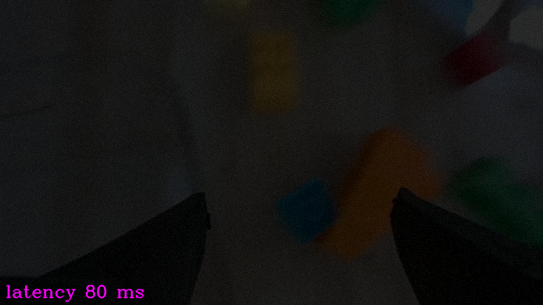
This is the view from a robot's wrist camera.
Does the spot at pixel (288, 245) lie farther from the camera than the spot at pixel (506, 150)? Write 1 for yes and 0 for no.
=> 0
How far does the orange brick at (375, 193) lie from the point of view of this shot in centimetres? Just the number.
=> 21.3
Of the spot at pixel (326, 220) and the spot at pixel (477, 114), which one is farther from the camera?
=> spot at pixel (477, 114)
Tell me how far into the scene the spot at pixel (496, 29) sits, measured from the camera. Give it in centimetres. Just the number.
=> 29.8
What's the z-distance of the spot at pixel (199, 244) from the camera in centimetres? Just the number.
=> 9.6
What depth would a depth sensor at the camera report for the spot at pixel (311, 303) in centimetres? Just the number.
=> 22.2
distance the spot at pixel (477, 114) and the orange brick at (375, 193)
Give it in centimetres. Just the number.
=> 14.0
